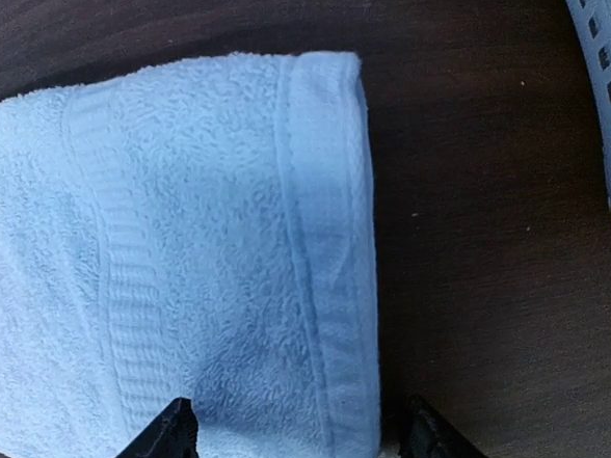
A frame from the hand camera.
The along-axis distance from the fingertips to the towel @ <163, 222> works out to 2.3 centimetres.
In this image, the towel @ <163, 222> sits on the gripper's left.
